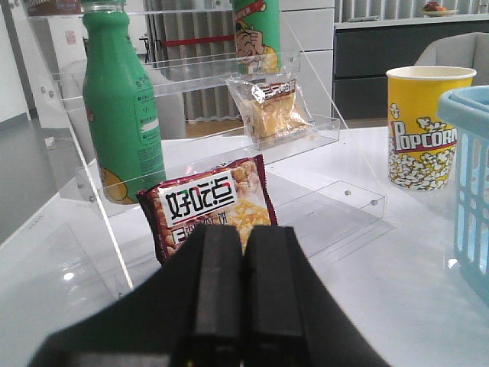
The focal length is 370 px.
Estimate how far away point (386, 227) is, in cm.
49.6
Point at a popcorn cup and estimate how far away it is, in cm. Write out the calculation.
Position in the image: (424, 126)
Opposite edges: (431, 66), (431, 189)
Apparent span = 189 − 66 = 123 px
Real span ≈ 19.7 cm
Depth = focal length × real span ÷ apparent span = 370 × 19.7 ÷ 123 = 59.3 cm
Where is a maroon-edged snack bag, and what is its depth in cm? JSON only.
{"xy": [210, 202], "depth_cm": 36.8}
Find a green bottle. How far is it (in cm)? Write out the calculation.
Position in the image: (123, 115)
Opposite edges: (85, 105), (153, 93)
Apparent span = √((153 − 85)² + (105 − 93)²) = 69 px
Real span ≈ 6.4 cm
Depth = focal length × real span ÷ apparent span = 370 × 6.4 ÷ 69 = 34.3 cm
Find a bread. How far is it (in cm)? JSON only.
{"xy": [271, 114], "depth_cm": 47.8}
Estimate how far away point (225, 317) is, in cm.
7.4
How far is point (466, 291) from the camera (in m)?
0.374
